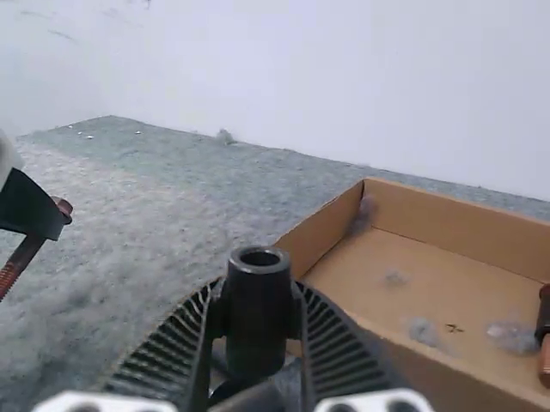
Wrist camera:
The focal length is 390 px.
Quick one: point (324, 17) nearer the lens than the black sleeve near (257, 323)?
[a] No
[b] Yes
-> a
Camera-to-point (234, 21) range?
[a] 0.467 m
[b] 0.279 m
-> a
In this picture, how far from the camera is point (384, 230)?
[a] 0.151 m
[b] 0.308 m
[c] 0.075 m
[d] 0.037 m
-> b
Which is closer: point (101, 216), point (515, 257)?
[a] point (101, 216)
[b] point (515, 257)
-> b
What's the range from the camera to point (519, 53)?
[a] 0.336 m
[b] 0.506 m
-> a
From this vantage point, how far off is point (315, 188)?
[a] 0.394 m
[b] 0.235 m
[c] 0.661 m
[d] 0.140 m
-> a
